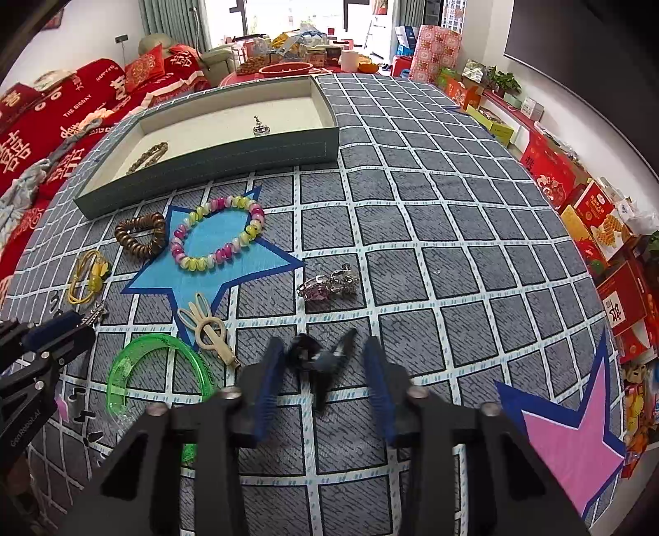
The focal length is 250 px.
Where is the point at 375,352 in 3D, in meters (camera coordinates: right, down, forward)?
(0.023, 0.031, 0.107)

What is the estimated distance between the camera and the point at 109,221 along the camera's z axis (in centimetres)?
18.5

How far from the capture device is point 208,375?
0.360 ft

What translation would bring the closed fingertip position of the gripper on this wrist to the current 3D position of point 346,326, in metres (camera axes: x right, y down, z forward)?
(0.011, -0.013, 0.004)

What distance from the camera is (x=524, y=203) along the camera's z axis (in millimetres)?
190

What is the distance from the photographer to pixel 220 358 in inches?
4.62

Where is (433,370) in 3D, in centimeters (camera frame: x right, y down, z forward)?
(5.9, 4.7, 11.9)

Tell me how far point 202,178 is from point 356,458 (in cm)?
23.5

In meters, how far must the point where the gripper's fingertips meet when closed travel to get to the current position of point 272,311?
0.036

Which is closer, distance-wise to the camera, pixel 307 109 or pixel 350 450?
pixel 350 450

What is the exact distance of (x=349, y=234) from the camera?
0.541 feet

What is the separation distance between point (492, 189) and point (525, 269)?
94 millimetres

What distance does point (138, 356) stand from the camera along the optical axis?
11.8cm

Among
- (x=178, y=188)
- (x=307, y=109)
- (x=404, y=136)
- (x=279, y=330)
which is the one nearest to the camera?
(x=279, y=330)

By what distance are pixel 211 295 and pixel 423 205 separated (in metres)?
0.164

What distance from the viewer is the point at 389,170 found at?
7.93 inches

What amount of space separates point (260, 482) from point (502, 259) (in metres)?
0.210

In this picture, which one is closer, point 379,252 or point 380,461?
point 380,461

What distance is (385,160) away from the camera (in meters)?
0.210

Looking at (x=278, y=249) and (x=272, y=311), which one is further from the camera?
(x=278, y=249)

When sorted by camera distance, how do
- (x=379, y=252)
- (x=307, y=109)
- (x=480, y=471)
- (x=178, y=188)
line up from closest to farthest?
1. (x=480, y=471)
2. (x=379, y=252)
3. (x=178, y=188)
4. (x=307, y=109)

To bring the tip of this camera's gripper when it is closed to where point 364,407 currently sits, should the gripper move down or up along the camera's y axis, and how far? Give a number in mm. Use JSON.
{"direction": "down", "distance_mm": 24}

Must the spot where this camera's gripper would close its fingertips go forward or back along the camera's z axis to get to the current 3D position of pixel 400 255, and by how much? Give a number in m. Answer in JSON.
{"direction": "forward", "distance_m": 0.026}

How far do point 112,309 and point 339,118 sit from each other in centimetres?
30.1

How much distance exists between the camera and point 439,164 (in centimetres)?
21.2

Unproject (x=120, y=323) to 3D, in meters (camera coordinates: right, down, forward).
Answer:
(-0.140, 0.028, 0.132)
